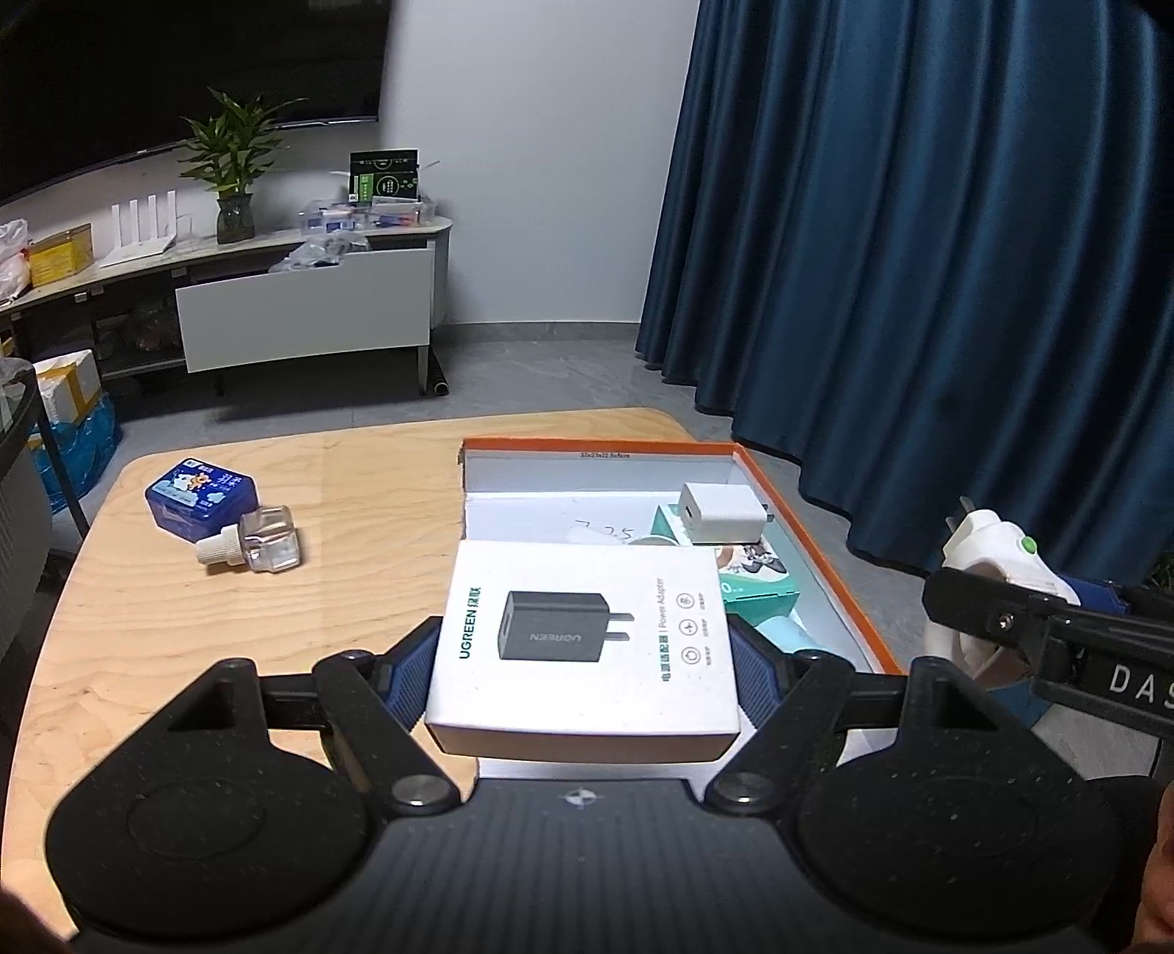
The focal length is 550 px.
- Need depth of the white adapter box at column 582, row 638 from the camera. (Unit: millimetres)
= 130
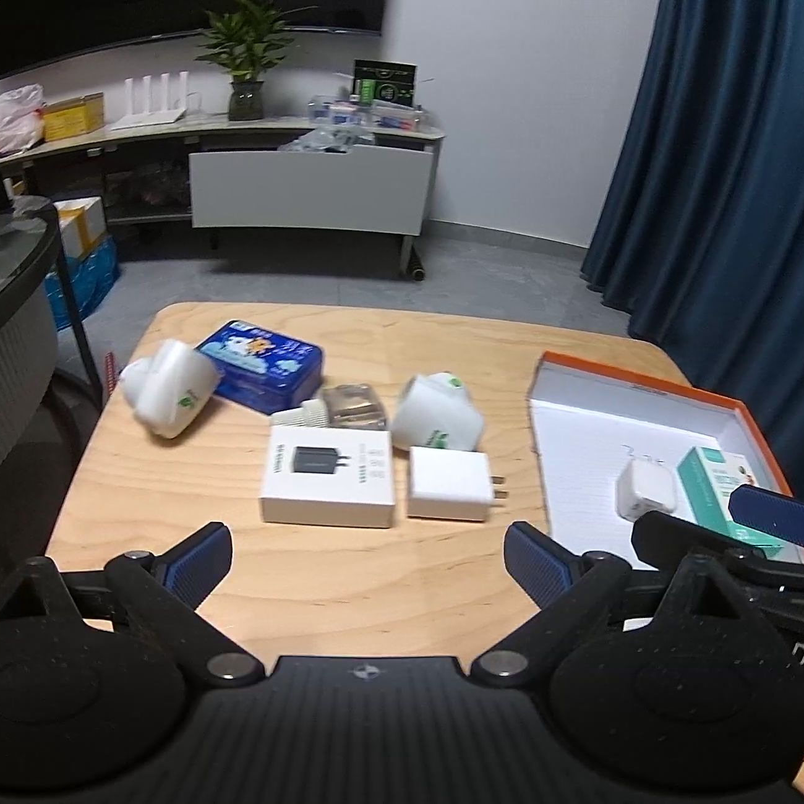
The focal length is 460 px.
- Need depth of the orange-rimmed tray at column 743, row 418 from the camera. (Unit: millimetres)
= 333
